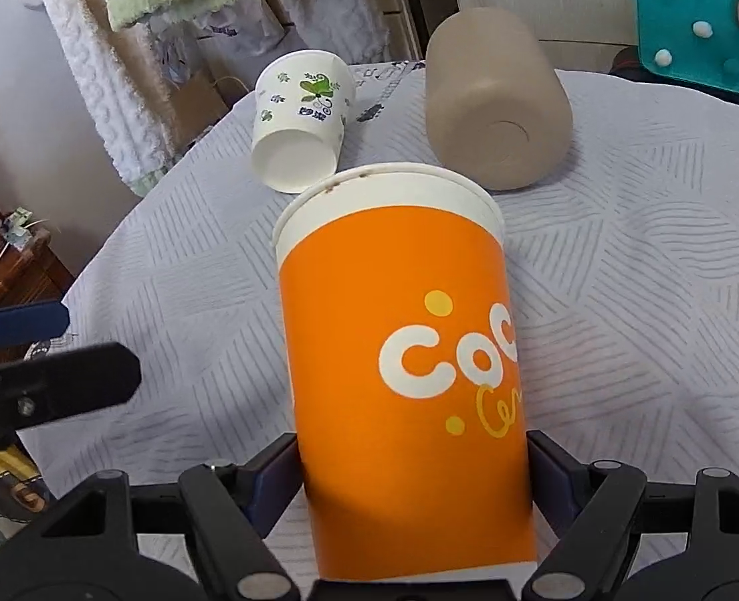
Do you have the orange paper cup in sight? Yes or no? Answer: Yes.
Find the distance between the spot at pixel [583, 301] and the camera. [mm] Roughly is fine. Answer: 200
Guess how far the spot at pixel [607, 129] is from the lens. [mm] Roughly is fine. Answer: 273
